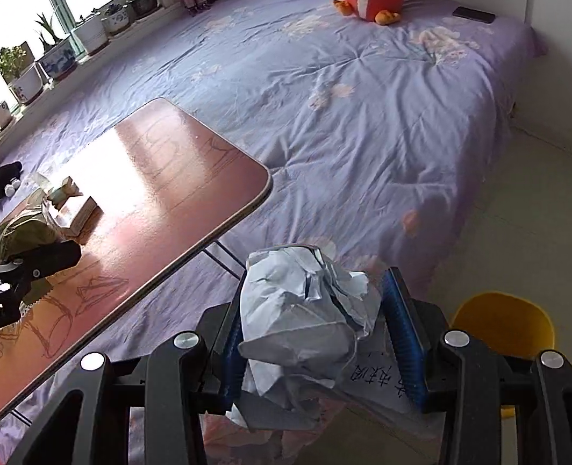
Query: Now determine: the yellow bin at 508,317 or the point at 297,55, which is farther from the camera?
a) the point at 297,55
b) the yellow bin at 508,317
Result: a) the point at 297,55
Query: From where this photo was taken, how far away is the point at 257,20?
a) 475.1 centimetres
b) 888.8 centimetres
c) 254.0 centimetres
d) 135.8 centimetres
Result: d) 135.8 centimetres
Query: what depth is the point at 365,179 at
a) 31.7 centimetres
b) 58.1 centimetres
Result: b) 58.1 centimetres
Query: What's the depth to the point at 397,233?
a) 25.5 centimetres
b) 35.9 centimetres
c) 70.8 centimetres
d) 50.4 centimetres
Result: d) 50.4 centimetres
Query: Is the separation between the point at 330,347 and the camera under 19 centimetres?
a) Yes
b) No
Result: a) Yes
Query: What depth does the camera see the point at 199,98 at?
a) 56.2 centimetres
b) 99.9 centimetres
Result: b) 99.9 centimetres
